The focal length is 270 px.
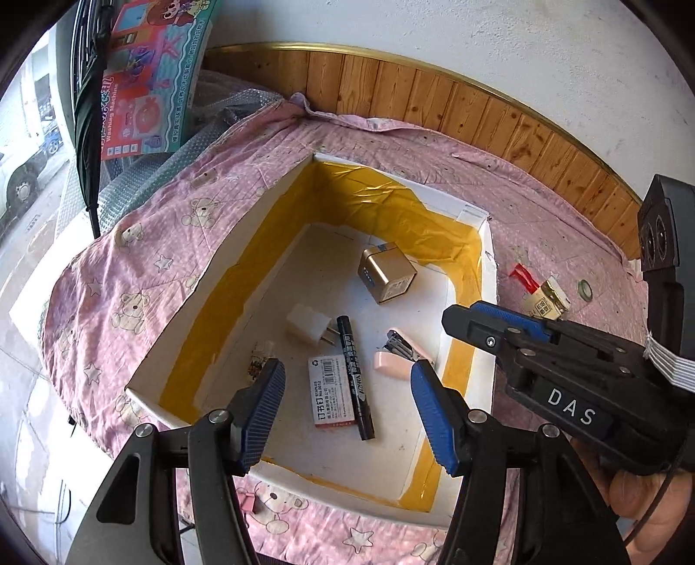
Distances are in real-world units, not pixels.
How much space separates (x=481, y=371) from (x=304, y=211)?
279 millimetres

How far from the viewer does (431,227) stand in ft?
1.033

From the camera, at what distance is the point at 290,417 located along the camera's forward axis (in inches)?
9.29

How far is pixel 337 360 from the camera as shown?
0.262m

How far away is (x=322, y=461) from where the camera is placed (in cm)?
21.7

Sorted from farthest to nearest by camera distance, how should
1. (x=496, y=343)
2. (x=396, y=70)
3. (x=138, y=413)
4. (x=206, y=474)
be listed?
(x=396, y=70) > (x=138, y=413) > (x=496, y=343) > (x=206, y=474)

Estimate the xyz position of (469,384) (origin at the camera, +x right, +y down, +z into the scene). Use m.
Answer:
(0.095, 0.070, 0.184)

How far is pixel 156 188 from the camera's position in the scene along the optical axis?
391 millimetres

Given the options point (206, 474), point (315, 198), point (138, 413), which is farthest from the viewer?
point (315, 198)

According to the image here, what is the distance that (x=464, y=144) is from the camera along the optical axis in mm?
552

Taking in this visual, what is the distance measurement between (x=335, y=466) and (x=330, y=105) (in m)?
0.767

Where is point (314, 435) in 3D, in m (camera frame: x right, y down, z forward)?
(-0.032, 0.135, 0.230)

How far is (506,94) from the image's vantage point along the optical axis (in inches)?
16.30

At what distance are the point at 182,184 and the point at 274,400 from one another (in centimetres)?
47.7

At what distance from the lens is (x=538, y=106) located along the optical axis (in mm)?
395

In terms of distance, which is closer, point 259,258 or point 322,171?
point 259,258

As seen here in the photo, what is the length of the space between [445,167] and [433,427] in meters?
0.597

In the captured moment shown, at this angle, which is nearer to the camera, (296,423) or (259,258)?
(296,423)

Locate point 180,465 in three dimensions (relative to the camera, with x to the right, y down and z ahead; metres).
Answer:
(-0.054, 0.055, 0.060)

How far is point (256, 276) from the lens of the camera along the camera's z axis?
27.6 centimetres

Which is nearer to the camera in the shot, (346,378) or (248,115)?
(346,378)

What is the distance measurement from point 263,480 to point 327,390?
138 mm

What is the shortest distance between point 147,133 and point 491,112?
2.693ft
